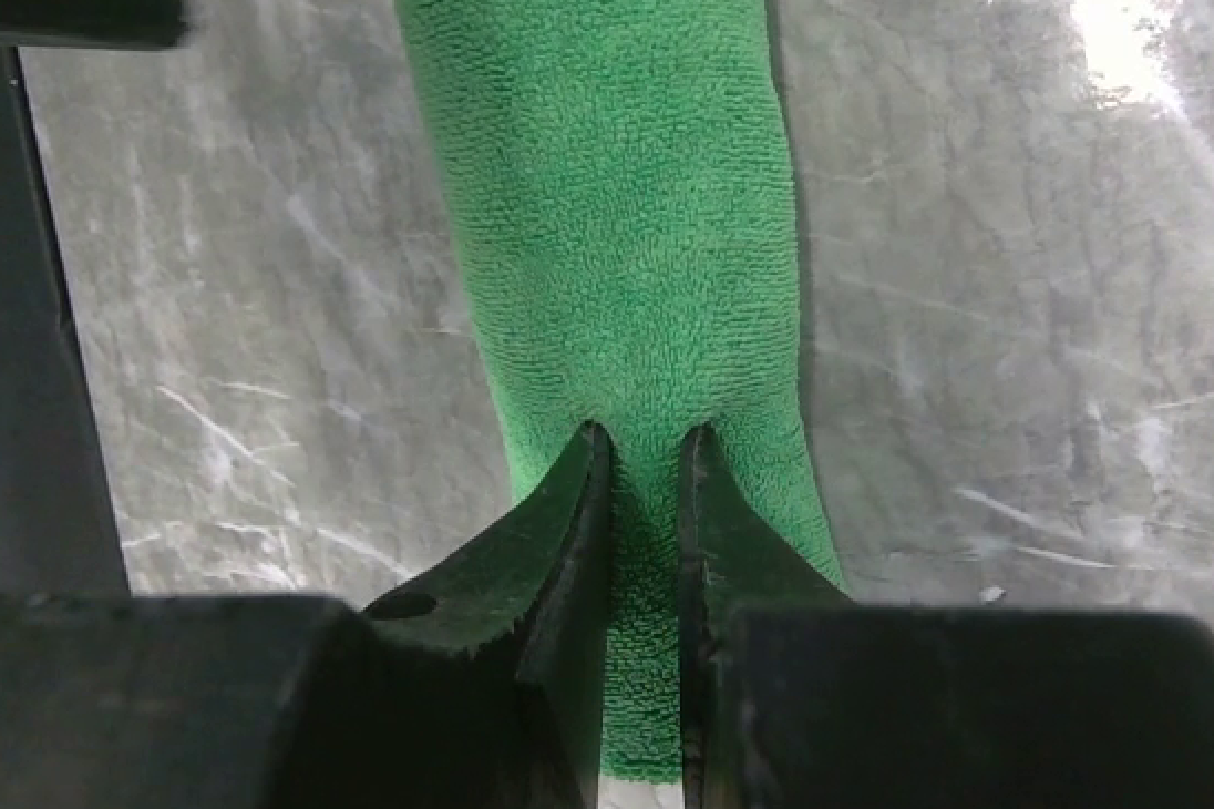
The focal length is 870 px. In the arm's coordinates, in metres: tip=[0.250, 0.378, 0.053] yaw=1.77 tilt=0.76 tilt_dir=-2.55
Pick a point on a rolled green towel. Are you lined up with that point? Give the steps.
Rolled green towel: at (599, 142)
Spot straight below the gripper: (723, 390)
Gap right in the image ≈ -0.001 m
Gap up in the image ≈ 0.050 m
Image right, in the arm's axes = (cos(yaw), sin(yaw)) = (cos(1.77), sin(1.77)) = (-0.198, 0.980)
Image up, in the arm's axes = (-sin(yaw), cos(yaw)) = (-0.980, -0.198)
Move = gap right * image right + gap up * image up = -0.001 * (-0.198, 0.980) + 0.050 * (-0.980, -0.198) = (-0.049, -0.011) m
Goal = tip + move = (0.250, 0.378) + (-0.049, -0.011) = (0.201, 0.367) m
Distance to move = sqrt((-0.049)^2 + (-0.011)^2) = 0.050 m
Lined up (within 0.02 m)? 0.050 >= 0.02, so no
